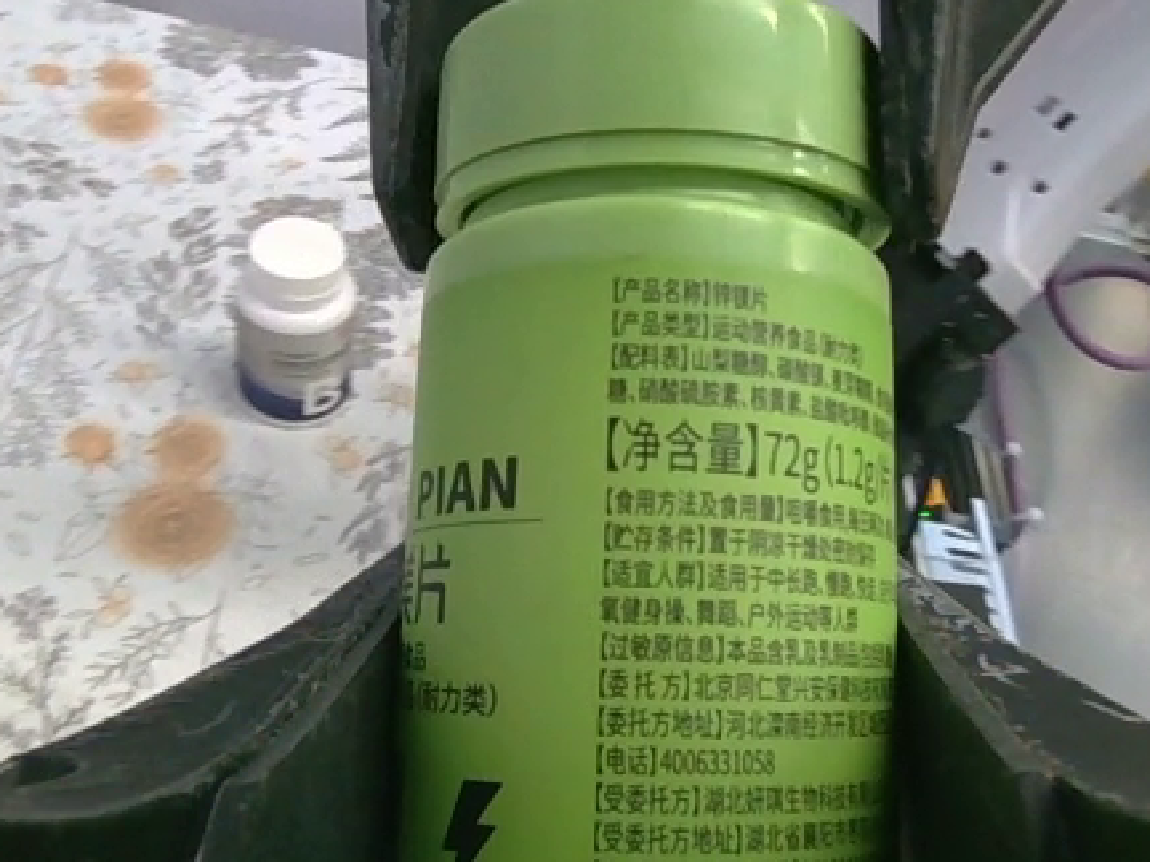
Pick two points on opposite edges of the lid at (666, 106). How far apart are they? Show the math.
Real span: about 4.0 cm
Endpoints: (444, 101), (867, 112)
Apparent span = sqrt((867 - 444)^2 + (112 - 101)^2) = 423 px
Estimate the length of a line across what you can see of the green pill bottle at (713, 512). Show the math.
Real span: about 4.4 cm
Endpoints: (413, 512), (893, 512)
Apparent span = 893 - 413 = 480 px
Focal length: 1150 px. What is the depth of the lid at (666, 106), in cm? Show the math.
Depth = focal length * real span / apparent span = 1150 * 4.0 / 423 = 10.9 cm
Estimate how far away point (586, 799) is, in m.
0.09
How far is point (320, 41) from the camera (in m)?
0.76
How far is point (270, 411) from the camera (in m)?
0.51
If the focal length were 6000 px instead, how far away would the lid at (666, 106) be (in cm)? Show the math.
Depth = focal length * real span / apparent span = 6000 * 4.0 / 423 = 56.7 cm
